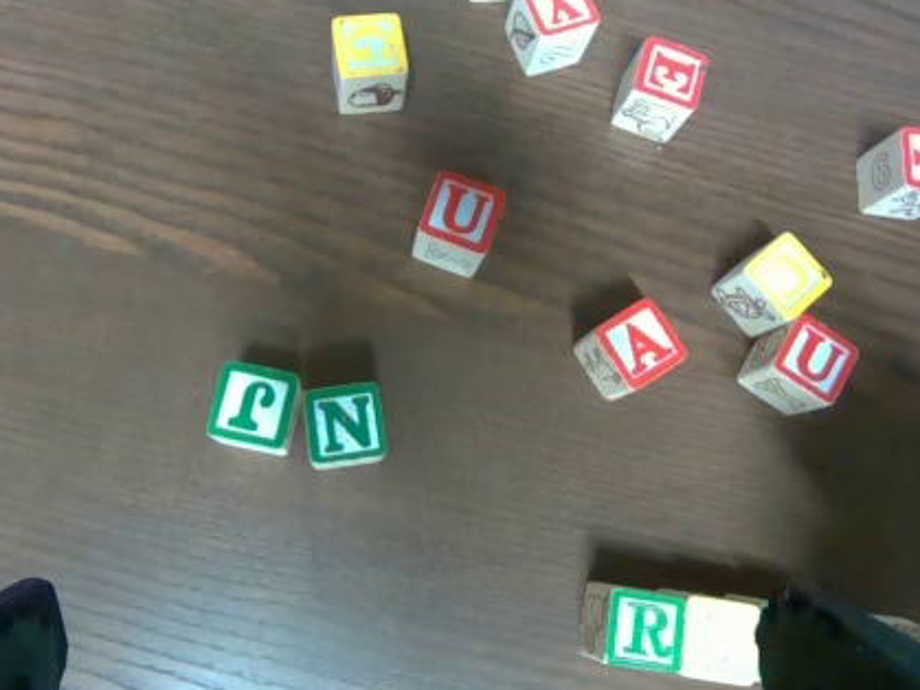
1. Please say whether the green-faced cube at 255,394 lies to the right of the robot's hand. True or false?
False
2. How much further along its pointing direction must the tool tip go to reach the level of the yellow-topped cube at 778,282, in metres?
0.218 metres
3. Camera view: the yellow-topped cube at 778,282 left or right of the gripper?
Right
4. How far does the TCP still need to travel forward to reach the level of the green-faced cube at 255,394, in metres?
0.170 metres
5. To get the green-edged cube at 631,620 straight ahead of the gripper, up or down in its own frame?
Down
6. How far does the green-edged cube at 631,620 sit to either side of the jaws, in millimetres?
Right by 87 millimetres
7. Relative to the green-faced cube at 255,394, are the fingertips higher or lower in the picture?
Lower
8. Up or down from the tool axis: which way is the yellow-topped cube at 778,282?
Down
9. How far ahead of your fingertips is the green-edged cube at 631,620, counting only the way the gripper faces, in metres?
0.129 metres
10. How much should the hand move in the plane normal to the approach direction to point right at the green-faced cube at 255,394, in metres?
Left by 0.056 metres; down by 0.056 metres
